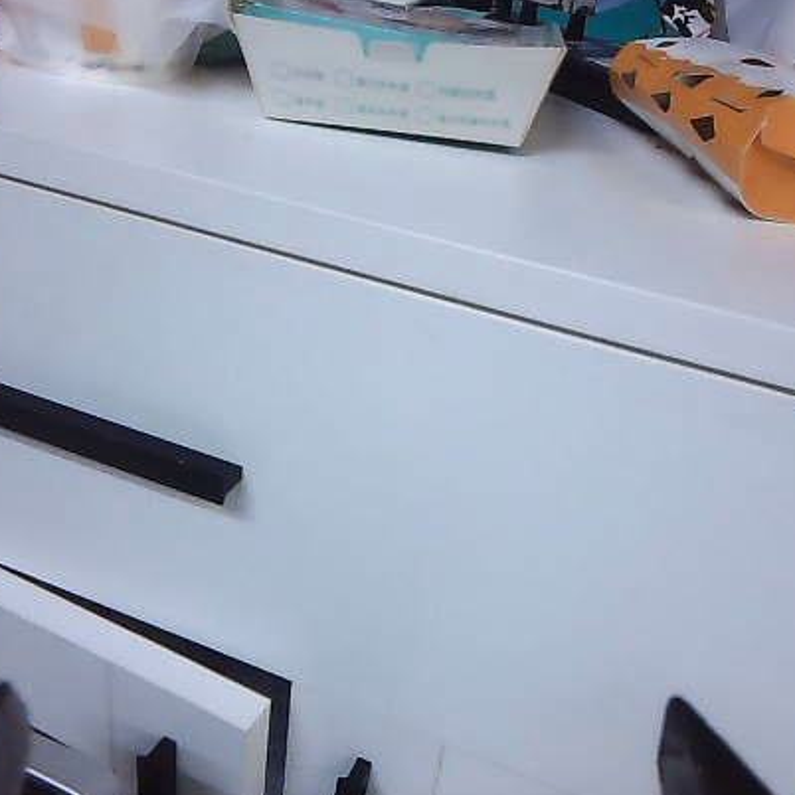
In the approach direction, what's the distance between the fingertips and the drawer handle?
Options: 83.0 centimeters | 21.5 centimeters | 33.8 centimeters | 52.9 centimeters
21.5 centimeters
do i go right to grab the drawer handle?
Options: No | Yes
No
